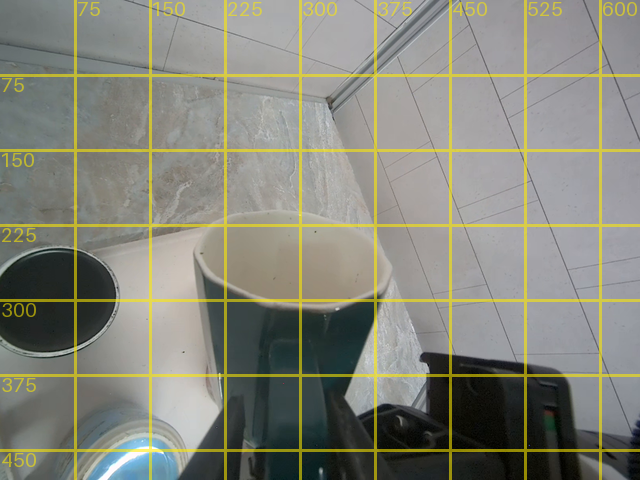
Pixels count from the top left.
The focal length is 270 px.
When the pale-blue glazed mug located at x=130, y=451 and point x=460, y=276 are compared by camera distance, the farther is point x=460, y=276.
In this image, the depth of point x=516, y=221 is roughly 0.620 m.
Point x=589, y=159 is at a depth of 0.546 m.
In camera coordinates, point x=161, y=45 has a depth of 0.397 m.
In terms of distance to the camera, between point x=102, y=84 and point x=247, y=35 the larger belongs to point x=247, y=35.
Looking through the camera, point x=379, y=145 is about 0.749 m away.
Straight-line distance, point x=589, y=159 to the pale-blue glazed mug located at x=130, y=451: 0.761 m.
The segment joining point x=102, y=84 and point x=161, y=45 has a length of 0.112 m.
